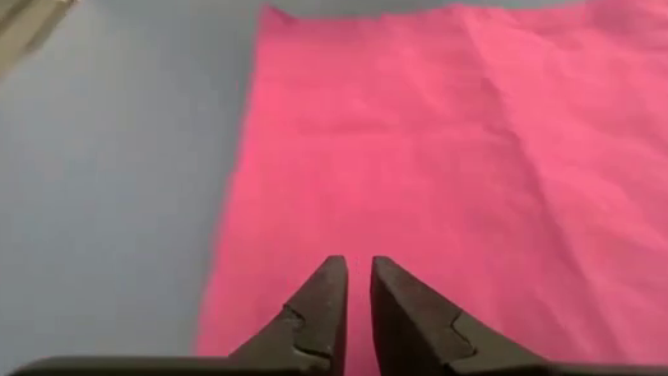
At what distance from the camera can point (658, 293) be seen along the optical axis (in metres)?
0.121

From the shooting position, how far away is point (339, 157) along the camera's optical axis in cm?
17.5

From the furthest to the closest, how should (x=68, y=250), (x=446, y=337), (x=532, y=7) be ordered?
(x=532, y=7)
(x=68, y=250)
(x=446, y=337)

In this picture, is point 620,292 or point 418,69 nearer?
point 620,292

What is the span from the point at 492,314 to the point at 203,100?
171 mm

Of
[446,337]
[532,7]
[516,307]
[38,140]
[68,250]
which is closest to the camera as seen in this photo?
[446,337]

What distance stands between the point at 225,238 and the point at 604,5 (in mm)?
252

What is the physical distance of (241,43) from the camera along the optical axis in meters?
0.257

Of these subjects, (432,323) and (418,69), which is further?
(418,69)

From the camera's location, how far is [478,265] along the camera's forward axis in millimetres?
132

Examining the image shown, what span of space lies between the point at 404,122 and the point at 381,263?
0.099 meters

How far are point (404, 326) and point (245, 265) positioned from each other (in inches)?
3.09

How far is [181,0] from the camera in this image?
12.45 inches

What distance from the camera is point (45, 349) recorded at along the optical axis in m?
0.125

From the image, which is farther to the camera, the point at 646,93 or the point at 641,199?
the point at 646,93

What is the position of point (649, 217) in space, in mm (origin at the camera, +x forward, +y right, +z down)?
(141, 106, 10)

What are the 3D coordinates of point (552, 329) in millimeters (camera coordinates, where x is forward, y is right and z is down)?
(116, 61, 39)

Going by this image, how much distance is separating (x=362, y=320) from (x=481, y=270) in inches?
1.60

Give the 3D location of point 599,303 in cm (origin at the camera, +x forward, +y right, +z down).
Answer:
(12.0, 7.7, 3.3)

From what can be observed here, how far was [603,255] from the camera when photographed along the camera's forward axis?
131mm

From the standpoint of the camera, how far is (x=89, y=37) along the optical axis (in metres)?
0.284

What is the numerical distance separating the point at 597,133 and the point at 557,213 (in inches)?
2.07

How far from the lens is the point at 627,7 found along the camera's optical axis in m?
0.243
